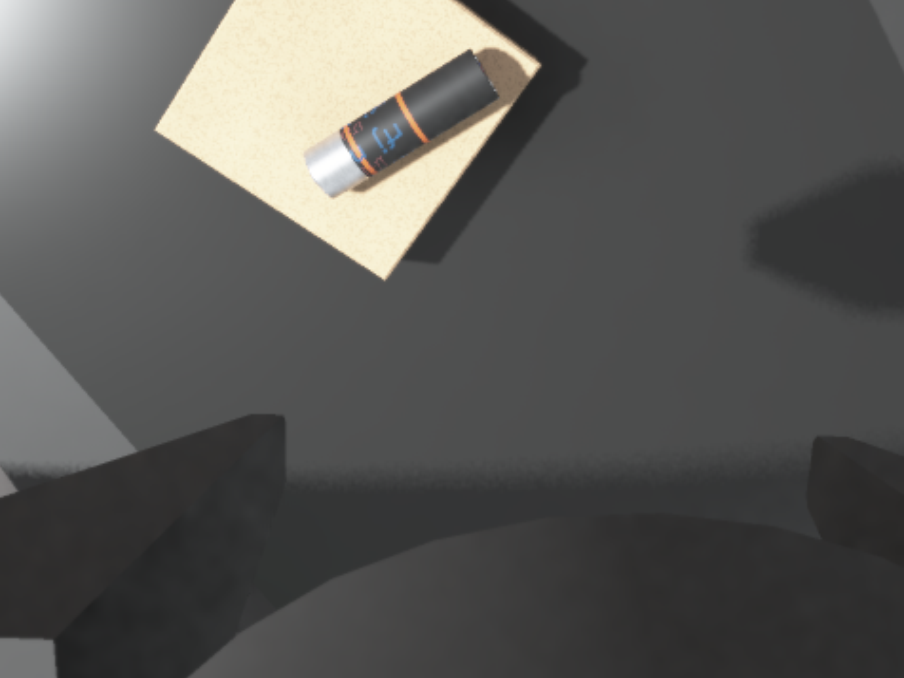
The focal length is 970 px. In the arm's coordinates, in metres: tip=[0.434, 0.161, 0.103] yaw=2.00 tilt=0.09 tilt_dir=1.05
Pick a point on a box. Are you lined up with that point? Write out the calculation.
Box: pixel (331, 69)
Going straight down, the gripper lands at: (498, 208)
Gap right in the picture: about -0.045 m
Gap up in the picture: about 0.041 m
Picture right, in the arm's axes = (cos(yaw), sin(yaw)) = (cos(2.00), sin(2.00)) = (-0.416, 0.909)
Picture up, in the arm's axes = (-sin(yaw), cos(yaw)) = (-0.909, -0.416)
Move = gap right * picture right + gap up * picture up = -0.045 * (-0.416, 0.909) + 0.041 * (-0.909, -0.416) = (-0.019, -0.058) m
Goal = tip + move = (0.434, 0.161) + (-0.019, -0.058) = (0.415, 0.103) m
Distance to move = sqrt((-0.019)^2 + (-0.058)^2) = 0.061 m
Lined up (within 0.02 m)? 0.061 >= 0.02, so no
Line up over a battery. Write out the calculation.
Battery: pixel (401, 124)
Going straight down, the gripper lands at: (498, 208)
Gap right in the picture: about -0.027 m
Gap up in the picture: about 0.029 m
Picture right, in the arm's axes = (cos(yaw), sin(yaw)) = (cos(2.00), sin(2.00)) = (-0.416, 0.909)
Picture up, in the arm's axes = (-sin(yaw), cos(yaw)) = (-0.909, -0.416)
Move = gap right * picture right + gap up * picture up = -0.027 * (-0.416, 0.909) + 0.029 * (-0.909, -0.416) = (-0.015, -0.037) m
Goal = tip + move = (0.434, 0.161) + (-0.015, -0.037) = (0.419, 0.124) m
Distance to move = sqrt((-0.015)^2 + (-0.037)^2) = 0.040 m
Lined up before the move (within 0.02 m)? 0.040 >= 0.02, so no
